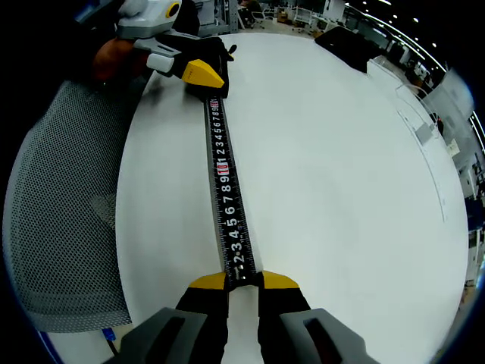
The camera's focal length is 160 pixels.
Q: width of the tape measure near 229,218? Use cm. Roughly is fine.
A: 2 centimetres wide.
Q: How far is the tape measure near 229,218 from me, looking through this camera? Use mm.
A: Maybe 118 millimetres.
